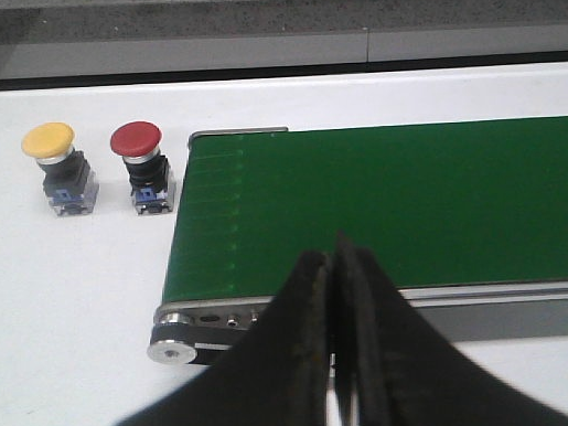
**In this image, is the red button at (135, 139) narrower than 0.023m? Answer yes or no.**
no

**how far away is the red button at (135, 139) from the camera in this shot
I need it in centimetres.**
Roughly 42cm from the viewpoint.

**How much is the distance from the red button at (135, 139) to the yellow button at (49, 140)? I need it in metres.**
Looks like 0.07m.

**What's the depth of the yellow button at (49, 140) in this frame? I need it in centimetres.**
Looks like 42cm.

